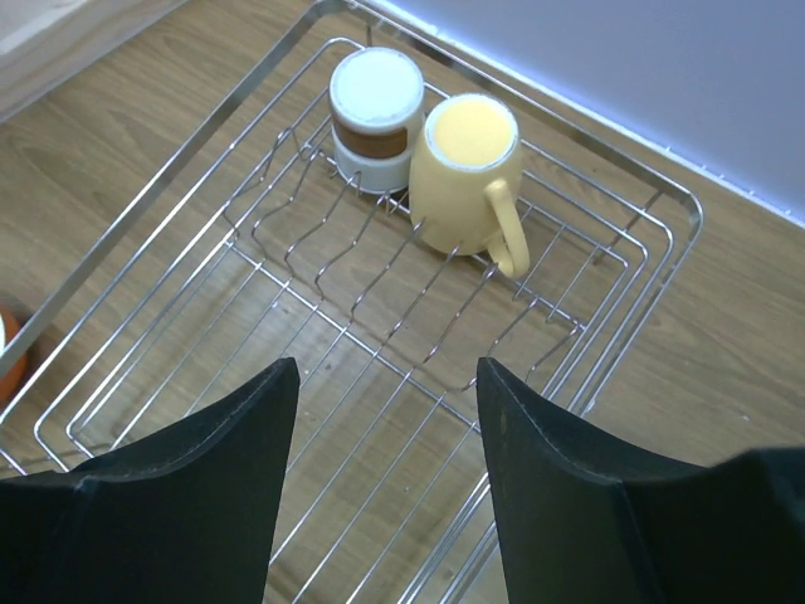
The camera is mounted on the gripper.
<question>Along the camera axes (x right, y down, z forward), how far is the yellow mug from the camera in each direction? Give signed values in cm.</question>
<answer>(3.7, -8.8, 29.5)</answer>
